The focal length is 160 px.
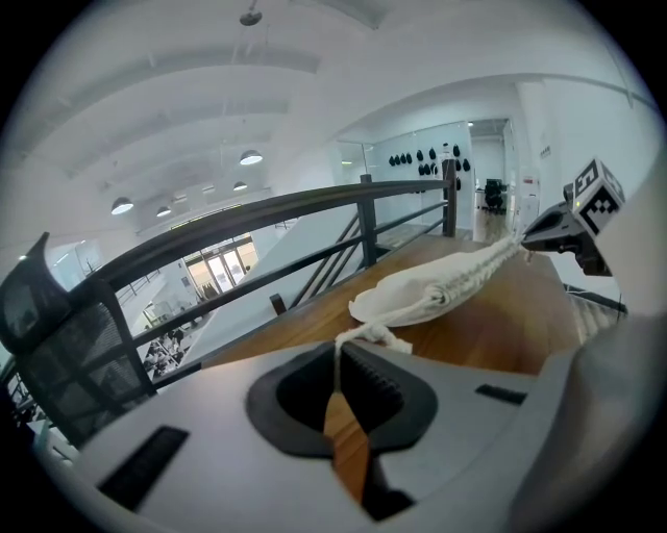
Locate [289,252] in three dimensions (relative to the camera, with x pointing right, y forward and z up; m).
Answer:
(-0.611, 2.087, 0.157)

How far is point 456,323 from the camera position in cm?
24.6

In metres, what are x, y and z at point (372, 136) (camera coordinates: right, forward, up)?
(1.045, 3.500, 3.454)

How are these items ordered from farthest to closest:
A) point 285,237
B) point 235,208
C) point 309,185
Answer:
point 309,185 > point 285,237 > point 235,208

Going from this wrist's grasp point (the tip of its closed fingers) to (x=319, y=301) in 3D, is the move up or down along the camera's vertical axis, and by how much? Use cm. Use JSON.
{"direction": "down", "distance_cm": 4.8}

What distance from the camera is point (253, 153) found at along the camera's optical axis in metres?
2.831

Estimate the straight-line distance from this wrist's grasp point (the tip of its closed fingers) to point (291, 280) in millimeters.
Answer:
2174

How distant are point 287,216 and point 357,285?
306mm

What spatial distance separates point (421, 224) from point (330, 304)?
13.886 ft

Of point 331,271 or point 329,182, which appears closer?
point 331,271

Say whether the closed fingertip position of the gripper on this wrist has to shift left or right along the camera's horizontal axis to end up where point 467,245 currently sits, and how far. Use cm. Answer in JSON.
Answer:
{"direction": "right", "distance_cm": 55.3}

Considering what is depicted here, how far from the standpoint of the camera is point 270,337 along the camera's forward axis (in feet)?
1.053

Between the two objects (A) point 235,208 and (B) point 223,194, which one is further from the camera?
(B) point 223,194

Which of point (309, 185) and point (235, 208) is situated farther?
point (309, 185)

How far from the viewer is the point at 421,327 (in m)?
0.264

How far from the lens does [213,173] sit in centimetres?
420.5

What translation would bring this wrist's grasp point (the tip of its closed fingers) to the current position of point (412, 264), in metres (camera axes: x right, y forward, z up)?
(0.255, 0.386, 0.050)

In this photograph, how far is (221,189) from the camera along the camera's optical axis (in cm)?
481.8

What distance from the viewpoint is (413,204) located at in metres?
3.720

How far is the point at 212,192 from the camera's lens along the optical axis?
15.117ft

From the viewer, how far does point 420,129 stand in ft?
8.747

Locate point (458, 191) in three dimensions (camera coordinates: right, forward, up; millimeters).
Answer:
(2697, 2705, 1592)

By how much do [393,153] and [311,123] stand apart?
2209mm

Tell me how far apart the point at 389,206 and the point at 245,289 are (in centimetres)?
462.4

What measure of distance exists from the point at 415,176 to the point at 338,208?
2.485 meters

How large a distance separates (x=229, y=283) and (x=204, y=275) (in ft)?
3.981

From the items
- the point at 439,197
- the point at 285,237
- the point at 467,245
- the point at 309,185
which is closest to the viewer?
the point at 467,245
